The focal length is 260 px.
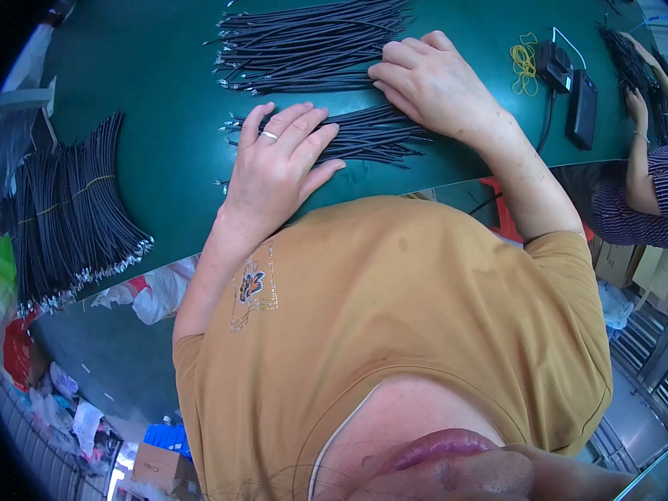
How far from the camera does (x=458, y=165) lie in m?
0.296

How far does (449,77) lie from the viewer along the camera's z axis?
180 mm

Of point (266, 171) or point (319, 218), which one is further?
point (319, 218)

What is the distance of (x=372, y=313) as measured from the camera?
0.176 meters

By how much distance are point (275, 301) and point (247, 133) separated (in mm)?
166

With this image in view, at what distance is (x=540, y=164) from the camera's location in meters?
0.210

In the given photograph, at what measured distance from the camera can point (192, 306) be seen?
29.4 centimetres

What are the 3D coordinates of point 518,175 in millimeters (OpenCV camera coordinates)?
(198, -84, 217)

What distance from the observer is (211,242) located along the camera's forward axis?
0.892 ft

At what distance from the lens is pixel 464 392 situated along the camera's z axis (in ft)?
0.395

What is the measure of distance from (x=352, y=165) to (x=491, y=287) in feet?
0.672

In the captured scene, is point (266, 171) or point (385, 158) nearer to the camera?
point (266, 171)

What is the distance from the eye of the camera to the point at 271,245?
0.244m

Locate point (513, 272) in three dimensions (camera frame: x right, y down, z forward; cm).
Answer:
(15.8, 2.0, 18.7)

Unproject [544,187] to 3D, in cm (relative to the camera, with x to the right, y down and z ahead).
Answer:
(23.9, -7.5, 21.4)

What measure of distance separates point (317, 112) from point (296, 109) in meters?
0.023

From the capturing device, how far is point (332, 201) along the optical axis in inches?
11.73

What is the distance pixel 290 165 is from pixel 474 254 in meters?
0.185

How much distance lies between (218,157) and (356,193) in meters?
0.176

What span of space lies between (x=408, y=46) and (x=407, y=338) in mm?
260
